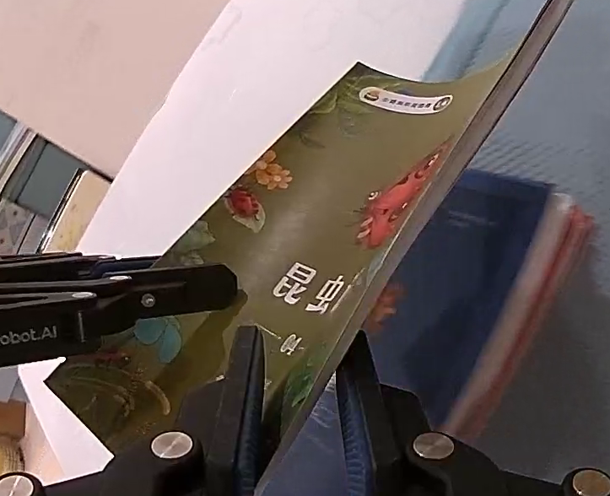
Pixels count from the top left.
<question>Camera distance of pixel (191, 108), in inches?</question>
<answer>22.5 in</answer>
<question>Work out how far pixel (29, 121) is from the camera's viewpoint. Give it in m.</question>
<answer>1.207 m</answer>
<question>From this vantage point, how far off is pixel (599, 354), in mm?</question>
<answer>215 mm</answer>
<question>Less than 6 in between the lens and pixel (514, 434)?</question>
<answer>no</answer>
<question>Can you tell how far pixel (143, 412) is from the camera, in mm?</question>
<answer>158 mm</answer>
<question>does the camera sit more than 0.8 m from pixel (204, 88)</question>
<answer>no</answer>
